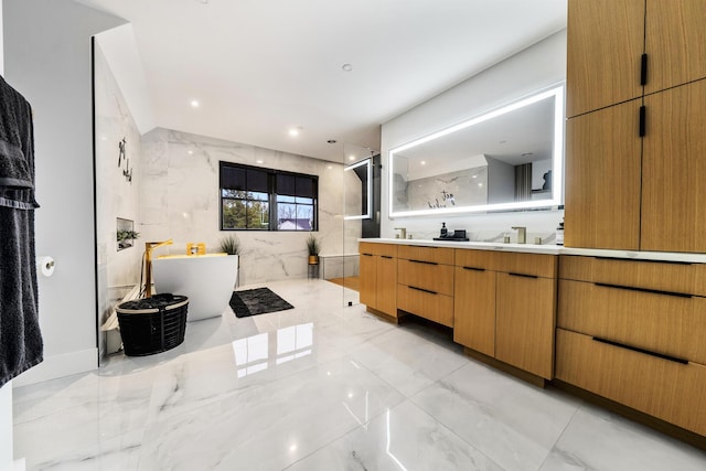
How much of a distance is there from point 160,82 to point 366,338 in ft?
10.9

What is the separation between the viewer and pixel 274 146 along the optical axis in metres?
4.59

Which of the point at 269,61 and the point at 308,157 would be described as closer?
the point at 269,61

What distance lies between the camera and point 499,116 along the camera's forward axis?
7.59ft

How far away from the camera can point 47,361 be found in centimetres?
169

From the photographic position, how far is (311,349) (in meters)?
2.14

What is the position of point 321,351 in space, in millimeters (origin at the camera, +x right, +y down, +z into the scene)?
(-259, 954, 2105)

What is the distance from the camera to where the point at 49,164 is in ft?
5.62

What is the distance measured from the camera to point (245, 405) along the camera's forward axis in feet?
4.74

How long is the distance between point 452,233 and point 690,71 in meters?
1.70

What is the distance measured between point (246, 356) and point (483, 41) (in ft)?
10.2

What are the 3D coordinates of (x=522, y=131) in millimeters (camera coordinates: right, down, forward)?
(1438, -881, 2172)

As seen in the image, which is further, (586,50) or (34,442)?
(586,50)

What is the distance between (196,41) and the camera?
208 centimetres

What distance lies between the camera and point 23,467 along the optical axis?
3.35ft

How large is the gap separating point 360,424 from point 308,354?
84cm

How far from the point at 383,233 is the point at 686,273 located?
263cm

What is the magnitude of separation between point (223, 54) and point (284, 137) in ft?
6.28

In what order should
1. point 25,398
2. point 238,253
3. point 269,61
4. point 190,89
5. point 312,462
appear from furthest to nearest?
point 238,253, point 190,89, point 269,61, point 25,398, point 312,462

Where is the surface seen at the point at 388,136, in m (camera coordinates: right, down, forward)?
(0.48, -1.34, 3.45)

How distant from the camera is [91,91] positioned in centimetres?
181

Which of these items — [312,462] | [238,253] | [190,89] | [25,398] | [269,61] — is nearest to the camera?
[312,462]

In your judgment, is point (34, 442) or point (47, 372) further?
point (47, 372)
